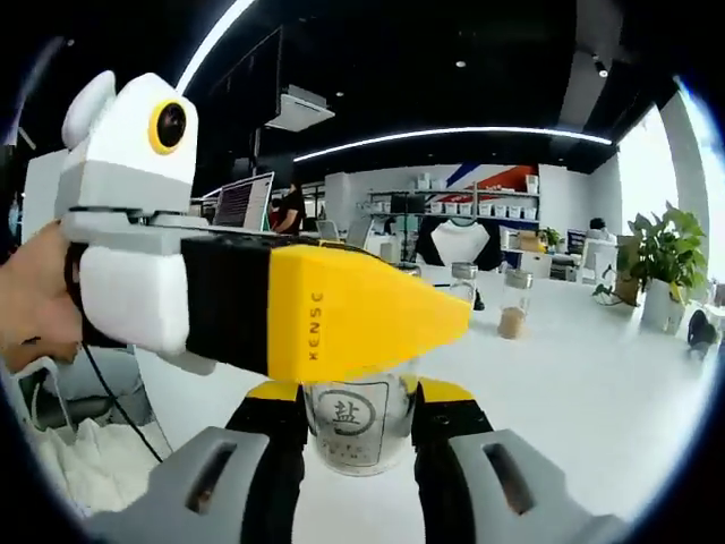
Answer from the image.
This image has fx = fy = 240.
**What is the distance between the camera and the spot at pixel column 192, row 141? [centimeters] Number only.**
9.0

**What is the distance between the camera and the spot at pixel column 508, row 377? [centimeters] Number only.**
25.1

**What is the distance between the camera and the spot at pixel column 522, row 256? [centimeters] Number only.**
222.1

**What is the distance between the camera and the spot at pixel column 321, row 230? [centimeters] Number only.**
390.0

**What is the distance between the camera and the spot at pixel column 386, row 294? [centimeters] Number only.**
4.7

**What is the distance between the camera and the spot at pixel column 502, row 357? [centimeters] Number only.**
30.4

